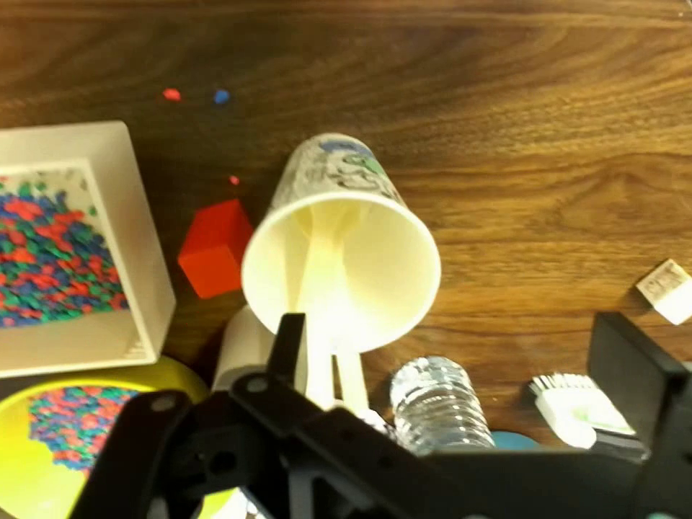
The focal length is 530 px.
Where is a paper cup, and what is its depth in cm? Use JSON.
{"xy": [342, 267], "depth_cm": 27.5}
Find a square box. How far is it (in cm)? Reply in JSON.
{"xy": [147, 288], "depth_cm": 30.8}
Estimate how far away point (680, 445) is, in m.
0.09
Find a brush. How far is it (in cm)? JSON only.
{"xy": [583, 410], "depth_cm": 41.4}
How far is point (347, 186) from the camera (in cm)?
22.2
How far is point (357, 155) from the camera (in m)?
0.28
